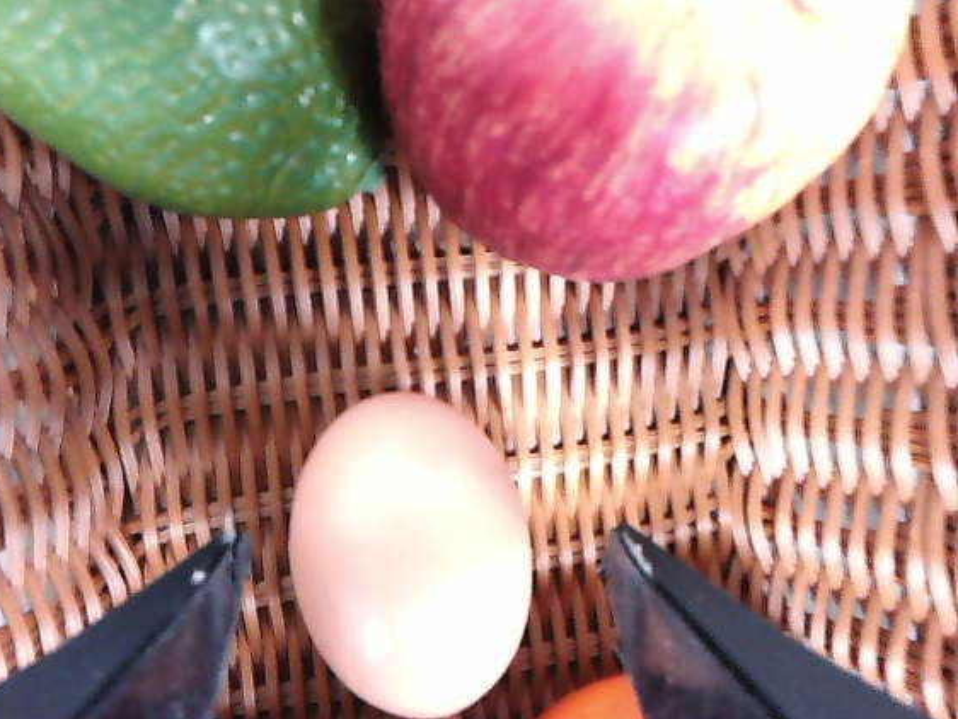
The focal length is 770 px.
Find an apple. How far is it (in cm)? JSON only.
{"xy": [634, 101], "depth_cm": 8.8}
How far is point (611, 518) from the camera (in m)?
0.170
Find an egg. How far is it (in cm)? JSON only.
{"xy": [409, 551], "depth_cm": 12.7}
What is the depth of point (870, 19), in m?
0.092
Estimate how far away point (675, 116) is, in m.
0.089
